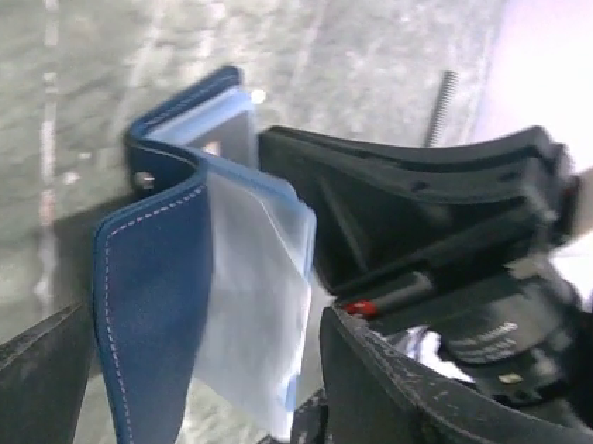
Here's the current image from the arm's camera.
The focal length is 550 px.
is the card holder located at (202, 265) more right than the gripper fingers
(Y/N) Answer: N
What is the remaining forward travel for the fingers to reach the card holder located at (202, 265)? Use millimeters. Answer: 38
